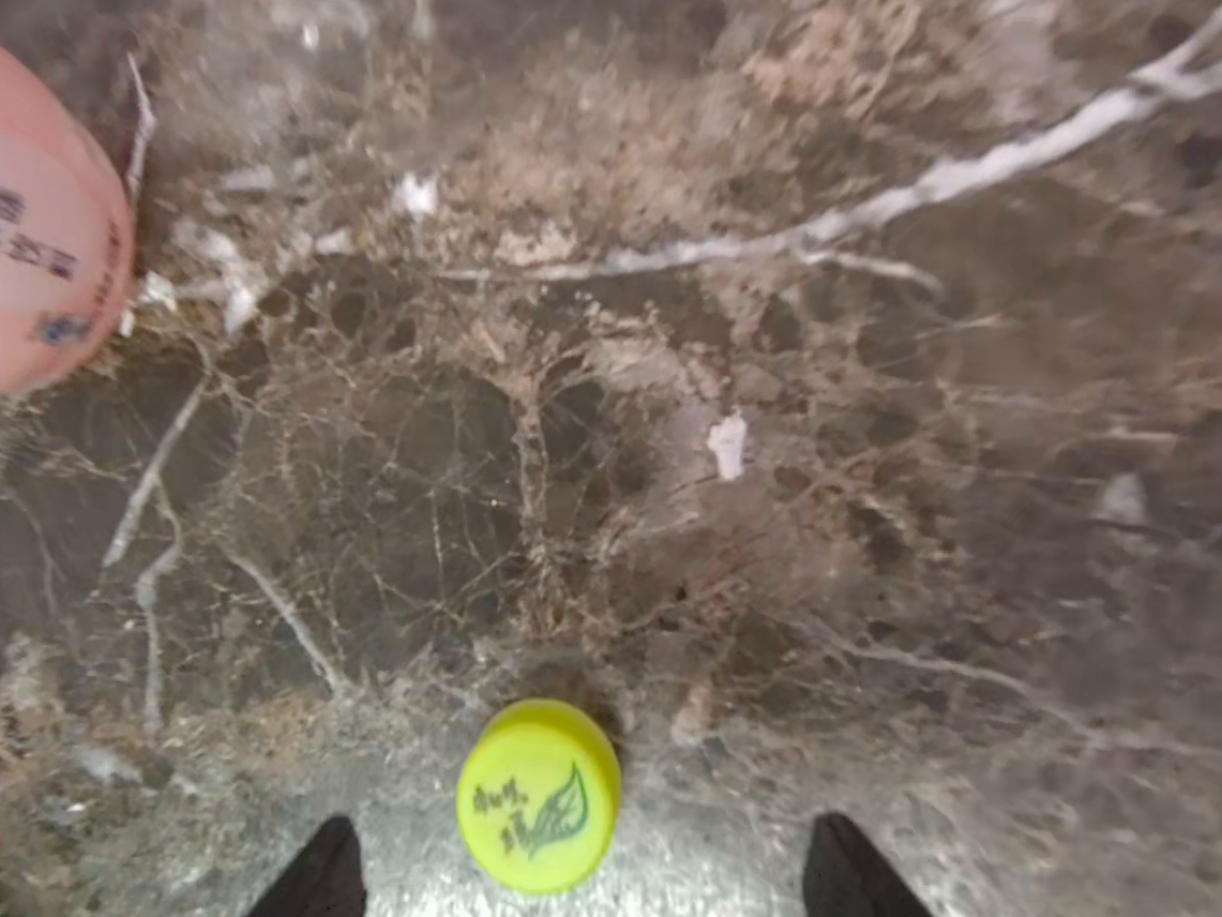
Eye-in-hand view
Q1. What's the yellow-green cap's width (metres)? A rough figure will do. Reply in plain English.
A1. A grasp on the yellow-green cap requires a jaw opening of about 0.03 m.

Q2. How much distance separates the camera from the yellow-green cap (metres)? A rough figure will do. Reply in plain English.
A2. By my estimate, the yellow-green cap is 0.13 m from the camera.

